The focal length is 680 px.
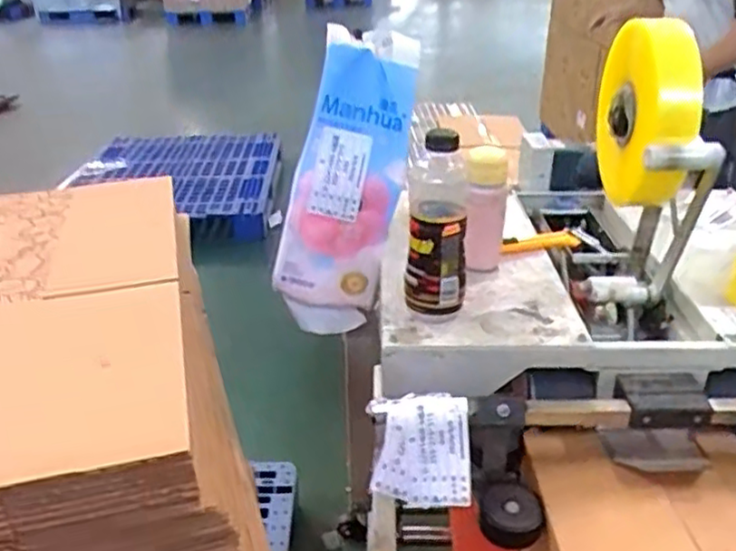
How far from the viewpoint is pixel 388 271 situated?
104.5 centimetres

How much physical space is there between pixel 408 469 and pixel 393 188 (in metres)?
0.43

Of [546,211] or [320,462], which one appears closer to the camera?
[546,211]

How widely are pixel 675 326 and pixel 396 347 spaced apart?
1.367 feet

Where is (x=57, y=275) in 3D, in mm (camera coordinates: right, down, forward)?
(-333, 0, 731)

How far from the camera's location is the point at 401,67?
1.00 metres

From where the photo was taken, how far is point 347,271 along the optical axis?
3.388 feet

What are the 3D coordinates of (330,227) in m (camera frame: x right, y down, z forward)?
(-0.056, -0.072, 1.014)

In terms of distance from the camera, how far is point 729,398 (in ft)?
2.77

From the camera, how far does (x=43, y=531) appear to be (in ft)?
1.68

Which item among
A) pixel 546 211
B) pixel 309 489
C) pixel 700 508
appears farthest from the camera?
pixel 309 489

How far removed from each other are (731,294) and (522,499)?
41.5cm

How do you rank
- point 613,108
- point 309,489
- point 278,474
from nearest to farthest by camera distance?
point 613,108 → point 278,474 → point 309,489

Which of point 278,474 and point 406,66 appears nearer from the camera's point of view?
point 406,66

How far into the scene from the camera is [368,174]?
3.373 ft

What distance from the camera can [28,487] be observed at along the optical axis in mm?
488

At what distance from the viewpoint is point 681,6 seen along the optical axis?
89.88 inches

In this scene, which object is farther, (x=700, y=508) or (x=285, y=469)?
(x=285, y=469)

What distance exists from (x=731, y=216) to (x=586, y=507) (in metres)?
0.66

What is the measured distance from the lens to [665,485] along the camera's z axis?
783mm

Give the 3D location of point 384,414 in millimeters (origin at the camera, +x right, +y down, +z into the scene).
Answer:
(20, 168, 821)

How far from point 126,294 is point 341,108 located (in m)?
0.48

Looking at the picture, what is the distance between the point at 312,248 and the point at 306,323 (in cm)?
13.3
